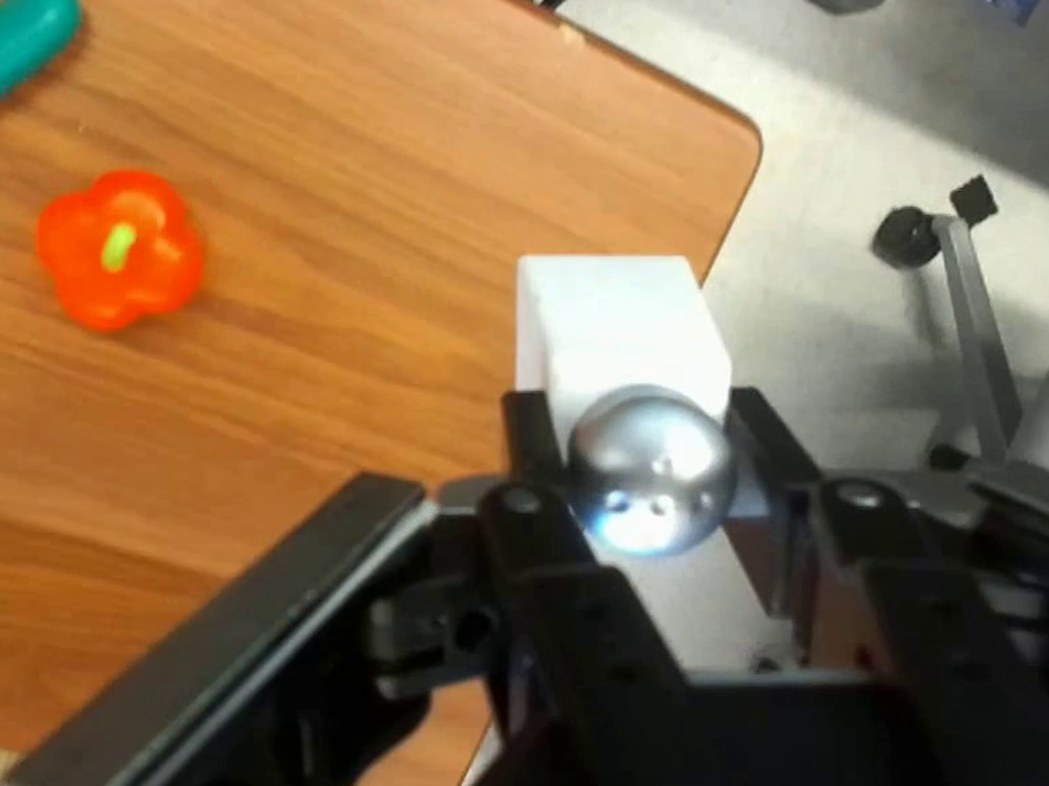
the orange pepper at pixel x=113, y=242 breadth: 4.6 cm.
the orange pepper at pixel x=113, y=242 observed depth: 31.4 cm.
